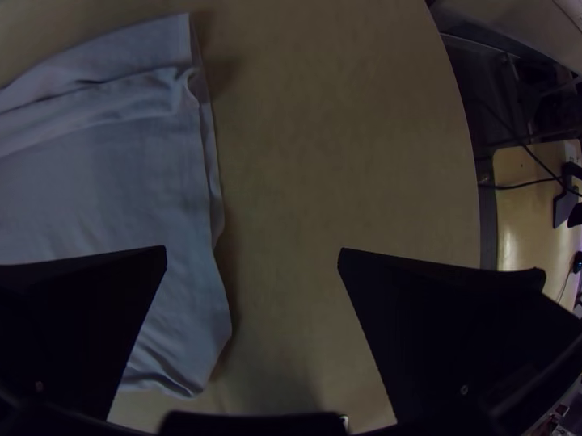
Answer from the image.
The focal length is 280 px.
[request] What's the range from the camera to the spot at pixel <478, 232>?
[reply] 11.9 inches.
[request] Would the spot at pixel <372, 95> be farther from the viewpoint than the spot at pixel <166, 134>? True or false?
[reply] True.
[request] In terms of depth, which comes first from the camera: the spot at pixel <244, 379> or the spot at pixel <73, 113>?
[reply] The spot at pixel <73, 113>.
[request] How far is the spot at pixel <15, 169> from where the picture was taken?
[reply] 7.3 inches.
[request] How long would a straight line from the spot at pixel <244, 379> to the spot at pixel <166, 134> be?
[reply] 10.1 inches.
